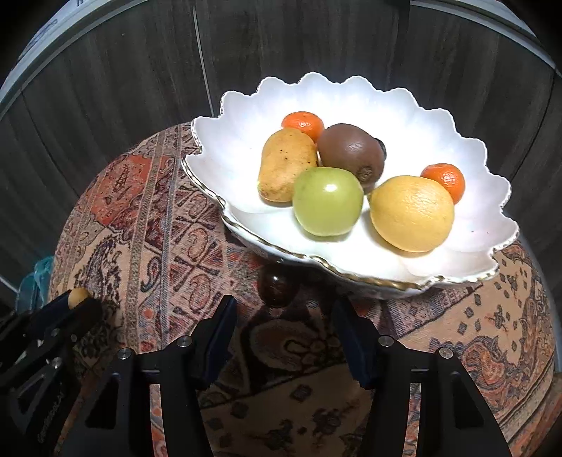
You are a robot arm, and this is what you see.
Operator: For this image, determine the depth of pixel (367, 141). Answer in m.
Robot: Maybe 0.146 metres.
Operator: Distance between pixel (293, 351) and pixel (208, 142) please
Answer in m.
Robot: Just about 0.160 metres.
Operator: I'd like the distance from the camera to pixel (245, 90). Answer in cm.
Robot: Approximately 35.0 centimetres.
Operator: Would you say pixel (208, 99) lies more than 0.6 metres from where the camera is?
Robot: nope
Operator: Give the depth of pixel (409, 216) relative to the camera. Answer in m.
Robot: About 0.115 metres.
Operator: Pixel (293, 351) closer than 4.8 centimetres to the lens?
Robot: nope
